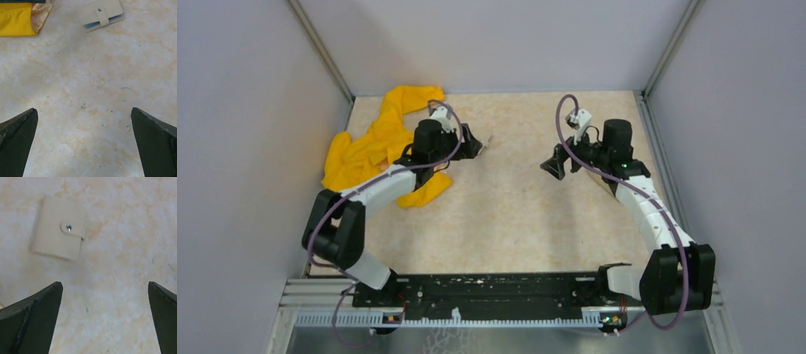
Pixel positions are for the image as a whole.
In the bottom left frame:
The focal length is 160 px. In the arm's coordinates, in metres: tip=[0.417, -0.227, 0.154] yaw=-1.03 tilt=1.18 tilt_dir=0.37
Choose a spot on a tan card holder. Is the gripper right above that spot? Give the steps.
Tan card holder: at (58, 227)
Where the gripper would land: (73, 297)
Gap right in the image ≈ -0.039 m
Gap up in the image ≈ 0.111 m
Image right, in the arm's axes = (cos(yaw), sin(yaw)) = (cos(-1.03), sin(-1.03)) = (0.515, -0.857)
Image up, in the arm's axes = (-sin(yaw), cos(yaw)) = (0.857, 0.515)
Move = gap right × image right + gap up × image up = -0.039 × (0.515, -0.857) + 0.111 × (0.857, 0.515) = (0.075, 0.091) m
Goal = tip + move = (0.417, -0.227) + (0.075, 0.091) = (0.492, -0.136) m
Length of the move = √(0.075² + 0.091²) = 0.118 m
Lined up (within 0.02 m)? 0.118 ≥ 0.02, so no
